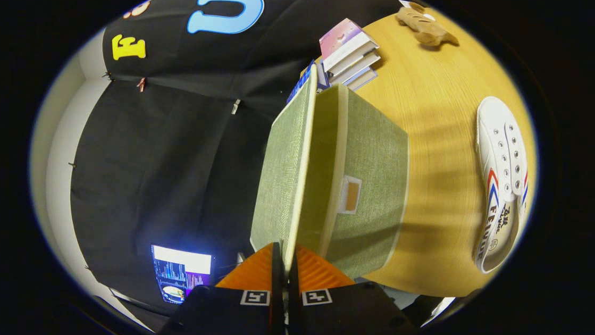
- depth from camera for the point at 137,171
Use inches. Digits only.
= 27.4
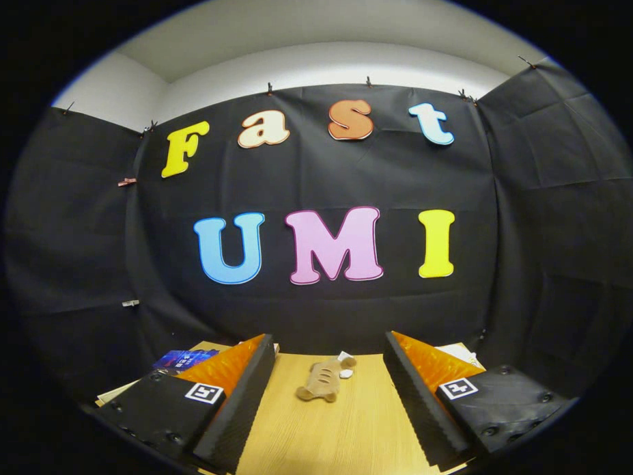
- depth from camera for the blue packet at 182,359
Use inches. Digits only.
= 24.2
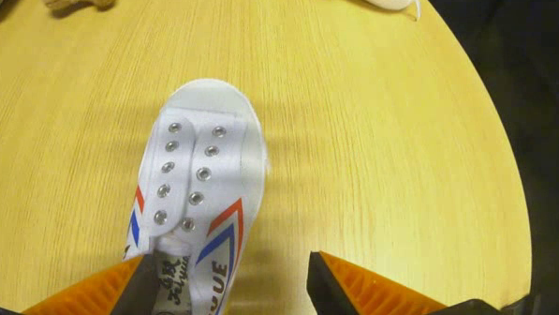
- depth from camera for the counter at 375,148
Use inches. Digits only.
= 10.2
